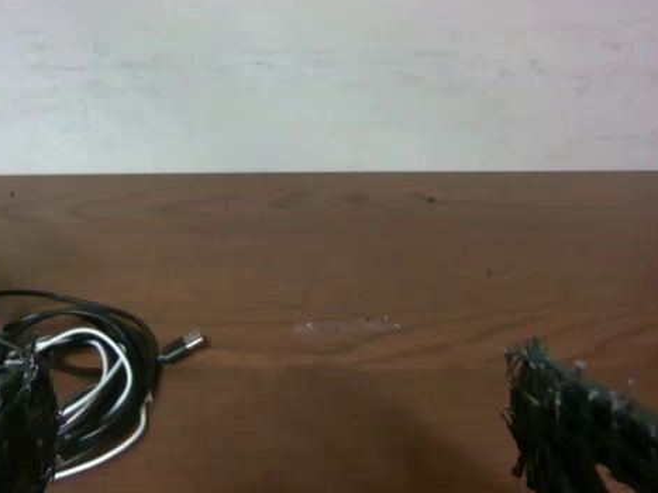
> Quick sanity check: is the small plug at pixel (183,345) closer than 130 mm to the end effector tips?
no
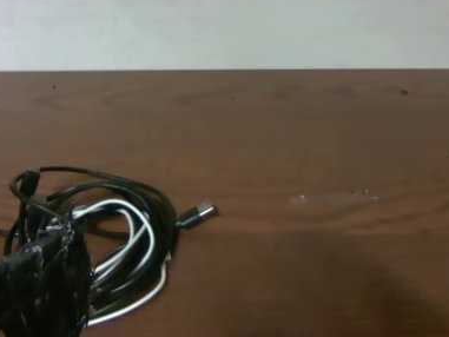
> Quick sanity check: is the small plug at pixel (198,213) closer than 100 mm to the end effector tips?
no
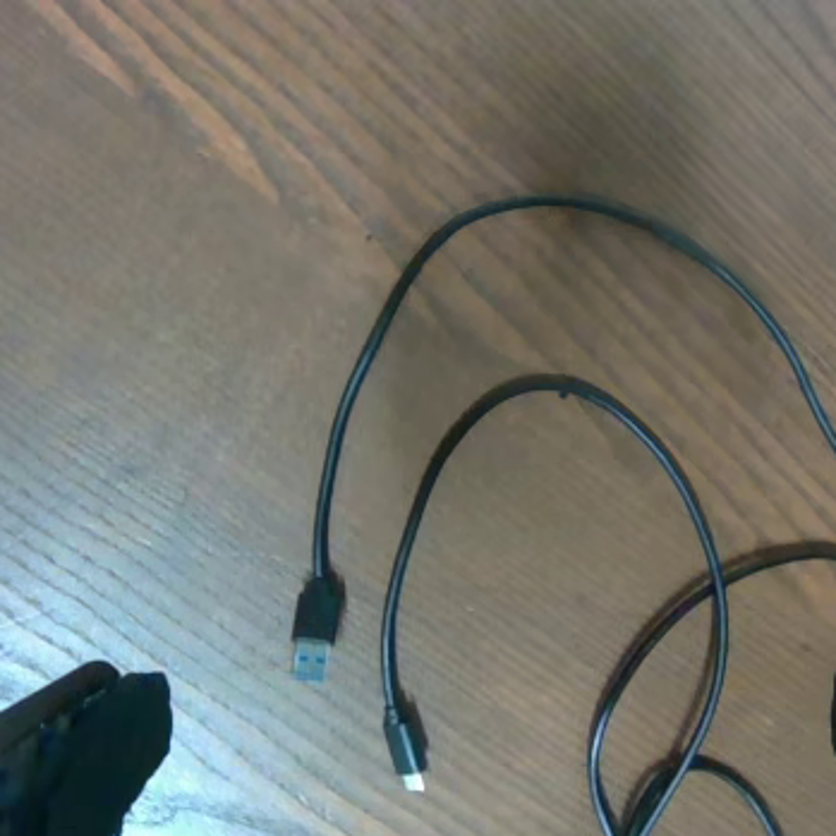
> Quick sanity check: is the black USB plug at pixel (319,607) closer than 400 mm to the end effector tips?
yes
